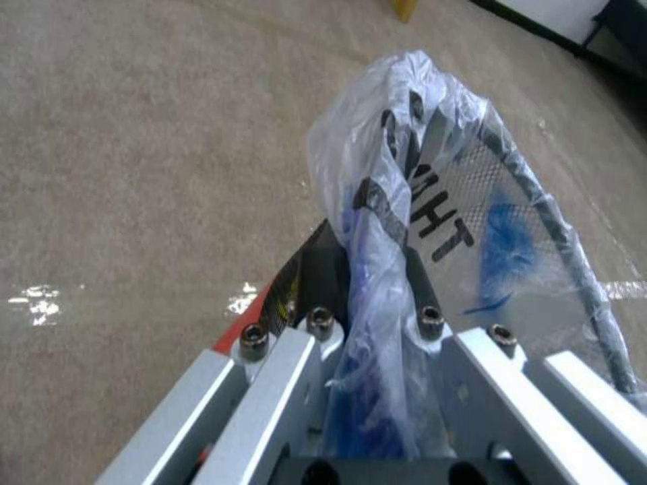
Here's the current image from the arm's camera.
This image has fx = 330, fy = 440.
[INFO] camera range to the spot at pixel (302, 27): 94.0 centimeters
[INFO] direct distance the spot at pixel (515, 65)–the spot at pixel (71, 274): 181.3 centimeters
[INFO] foreground pick, the spot at pixel (515, 65) vs the spot at pixel (109, 102): the spot at pixel (109, 102)
[INFO] camera distance difference the spot at pixel (141, 19) vs the spot at pixel (71, 274): 27.3 centimeters
[INFO] the spot at pixel (214, 231) depth value: 52.8 centimeters
[INFO] the spot at pixel (141, 19) to the spot at pixel (26, 403) straight line: 60.1 centimeters
